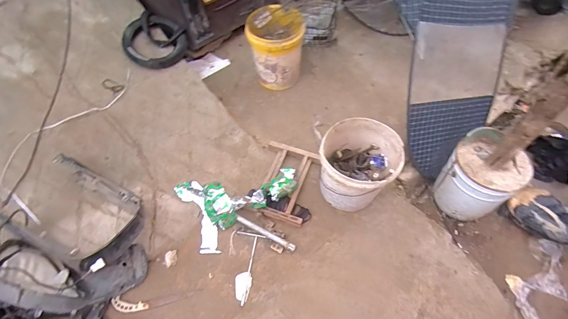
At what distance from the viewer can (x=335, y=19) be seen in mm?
1807

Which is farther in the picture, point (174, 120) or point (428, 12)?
point (174, 120)

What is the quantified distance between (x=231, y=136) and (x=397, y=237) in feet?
3.120

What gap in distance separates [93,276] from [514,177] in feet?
5.764

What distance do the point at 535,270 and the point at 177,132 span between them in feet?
6.138

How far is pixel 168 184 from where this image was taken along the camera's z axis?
4.604 ft

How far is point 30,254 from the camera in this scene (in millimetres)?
1105

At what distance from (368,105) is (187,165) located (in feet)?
3.508

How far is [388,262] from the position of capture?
125.1 cm

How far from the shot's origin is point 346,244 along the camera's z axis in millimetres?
1273

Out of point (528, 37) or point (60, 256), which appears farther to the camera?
point (528, 37)

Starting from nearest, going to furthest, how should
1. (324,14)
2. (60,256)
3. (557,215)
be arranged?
(60,256) → (557,215) → (324,14)

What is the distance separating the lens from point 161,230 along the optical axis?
129.6cm

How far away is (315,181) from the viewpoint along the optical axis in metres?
1.418

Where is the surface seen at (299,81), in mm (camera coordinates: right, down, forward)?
(94, -485, 1754)

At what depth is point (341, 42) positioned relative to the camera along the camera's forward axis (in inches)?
77.04

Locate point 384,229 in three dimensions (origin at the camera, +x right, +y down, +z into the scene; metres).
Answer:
(0.467, 0.326, 1.320)

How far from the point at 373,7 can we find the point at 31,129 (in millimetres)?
2055

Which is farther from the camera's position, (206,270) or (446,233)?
(446,233)

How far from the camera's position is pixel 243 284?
1.191 m

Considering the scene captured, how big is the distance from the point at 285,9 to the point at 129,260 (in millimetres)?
1296

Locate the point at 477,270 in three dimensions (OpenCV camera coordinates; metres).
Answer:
(0.884, 0.506, 1.294)

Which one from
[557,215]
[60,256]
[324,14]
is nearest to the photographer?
[60,256]
